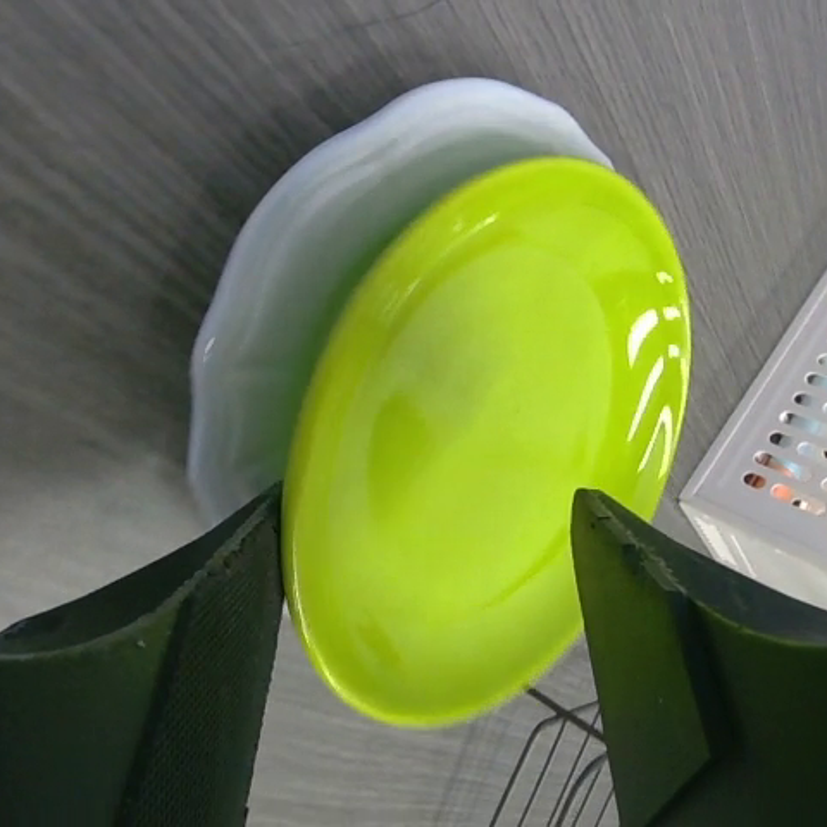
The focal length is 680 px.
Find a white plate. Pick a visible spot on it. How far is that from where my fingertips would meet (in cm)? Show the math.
Where the fingertips would meet: at (439, 500), depth ≈ 14.9 cm
White plate: at (290, 257), depth ≈ 13.1 cm
Ahead = object depth − fingertip depth = 13.1 − 14.9 = -1.8 cm
Right of the fingertips ≈ -2.9 cm
Down from the fingertips ≈ -4.9 cm
Total distance = √(ahead² + right² + down²) = √((-1.8)² + (-2.9)² + (-4.9)²) = 6.0 cm
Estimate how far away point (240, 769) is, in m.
0.108
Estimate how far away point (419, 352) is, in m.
0.162
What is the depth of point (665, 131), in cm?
22.9
